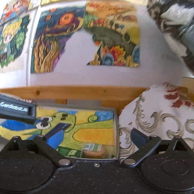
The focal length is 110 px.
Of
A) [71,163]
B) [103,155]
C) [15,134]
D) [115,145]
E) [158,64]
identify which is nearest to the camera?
[71,163]

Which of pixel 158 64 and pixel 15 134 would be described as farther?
pixel 158 64

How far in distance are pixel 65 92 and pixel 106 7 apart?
47.7 centimetres

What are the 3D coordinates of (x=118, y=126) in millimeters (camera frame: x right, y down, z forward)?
(58, 83, 298)

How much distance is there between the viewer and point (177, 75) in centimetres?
46.6

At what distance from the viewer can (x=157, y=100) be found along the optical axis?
27.8cm

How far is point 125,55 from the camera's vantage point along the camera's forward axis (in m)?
0.471

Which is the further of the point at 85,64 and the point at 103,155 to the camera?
the point at 85,64

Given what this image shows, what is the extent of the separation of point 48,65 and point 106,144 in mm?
434

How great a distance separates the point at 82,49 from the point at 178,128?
46.7 centimetres

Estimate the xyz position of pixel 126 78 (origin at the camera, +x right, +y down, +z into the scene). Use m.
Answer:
(0.132, -0.086, 0.486)

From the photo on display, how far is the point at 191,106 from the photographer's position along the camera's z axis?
7.65 inches

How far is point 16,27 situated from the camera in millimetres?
449

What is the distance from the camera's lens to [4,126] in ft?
0.851

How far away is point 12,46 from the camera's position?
1.532ft

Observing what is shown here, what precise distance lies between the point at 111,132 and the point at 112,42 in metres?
0.383

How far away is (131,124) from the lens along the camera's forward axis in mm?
284
